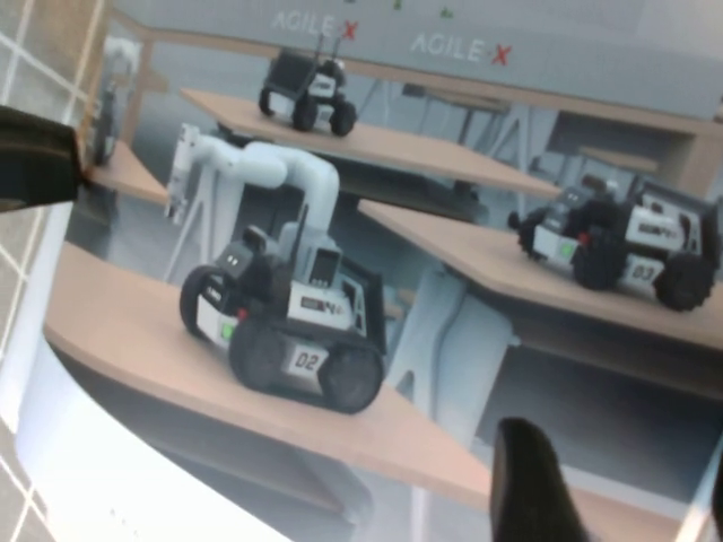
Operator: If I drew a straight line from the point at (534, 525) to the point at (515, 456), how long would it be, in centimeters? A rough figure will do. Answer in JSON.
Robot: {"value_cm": 2}
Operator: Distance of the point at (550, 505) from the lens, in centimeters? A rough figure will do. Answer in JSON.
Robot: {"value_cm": 9}
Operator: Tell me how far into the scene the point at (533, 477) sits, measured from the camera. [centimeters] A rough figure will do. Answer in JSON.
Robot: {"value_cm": 9}
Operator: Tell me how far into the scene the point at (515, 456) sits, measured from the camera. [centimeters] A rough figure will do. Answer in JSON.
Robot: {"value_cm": 10}
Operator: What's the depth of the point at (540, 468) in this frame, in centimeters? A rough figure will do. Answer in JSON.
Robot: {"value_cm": 10}
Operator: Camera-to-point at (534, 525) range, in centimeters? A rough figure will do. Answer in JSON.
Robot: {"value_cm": 8}
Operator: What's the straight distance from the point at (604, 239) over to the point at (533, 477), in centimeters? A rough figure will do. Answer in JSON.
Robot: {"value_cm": 5}
